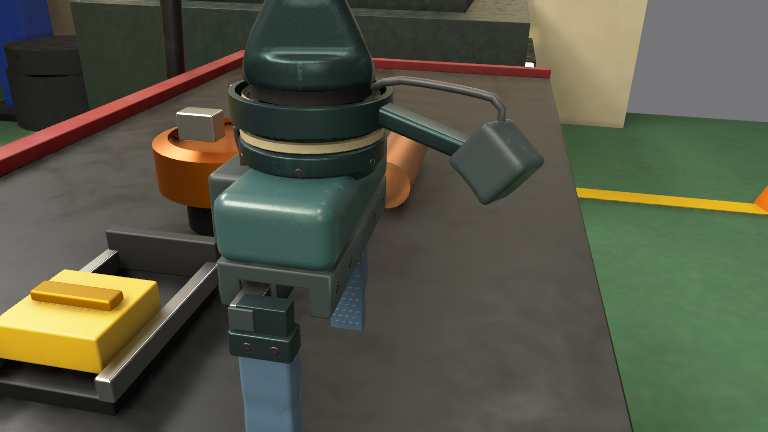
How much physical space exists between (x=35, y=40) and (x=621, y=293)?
3760 millimetres

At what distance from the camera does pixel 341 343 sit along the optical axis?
456mm

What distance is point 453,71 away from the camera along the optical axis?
4.539ft

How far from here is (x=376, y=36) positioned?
2.474 metres

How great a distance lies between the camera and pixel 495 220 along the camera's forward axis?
662mm

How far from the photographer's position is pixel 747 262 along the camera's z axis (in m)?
2.393

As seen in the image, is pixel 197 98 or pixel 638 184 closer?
pixel 197 98

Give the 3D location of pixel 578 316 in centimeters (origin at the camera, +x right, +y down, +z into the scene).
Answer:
(16.0, 8.3, 49.6)

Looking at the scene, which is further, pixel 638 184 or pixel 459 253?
pixel 638 184

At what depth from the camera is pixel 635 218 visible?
2752mm

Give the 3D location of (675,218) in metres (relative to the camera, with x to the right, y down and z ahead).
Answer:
(1.333, 0.011, 2.762)

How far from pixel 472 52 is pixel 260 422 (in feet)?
7.666

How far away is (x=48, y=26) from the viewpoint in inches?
157.66

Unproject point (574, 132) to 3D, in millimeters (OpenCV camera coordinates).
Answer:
(1253, -549, 3971)

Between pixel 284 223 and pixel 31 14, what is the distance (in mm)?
4441

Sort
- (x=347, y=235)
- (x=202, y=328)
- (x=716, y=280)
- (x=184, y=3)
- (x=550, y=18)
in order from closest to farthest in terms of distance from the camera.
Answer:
(x=347, y=235) → (x=202, y=328) → (x=716, y=280) → (x=184, y=3) → (x=550, y=18)

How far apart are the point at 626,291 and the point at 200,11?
2.052m

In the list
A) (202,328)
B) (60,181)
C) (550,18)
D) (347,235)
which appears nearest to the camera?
(347,235)

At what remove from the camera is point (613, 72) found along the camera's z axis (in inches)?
155.52

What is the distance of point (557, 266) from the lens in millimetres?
571

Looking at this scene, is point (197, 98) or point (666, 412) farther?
point (666, 412)

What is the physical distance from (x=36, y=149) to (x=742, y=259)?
98.53 inches

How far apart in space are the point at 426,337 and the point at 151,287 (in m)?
0.205
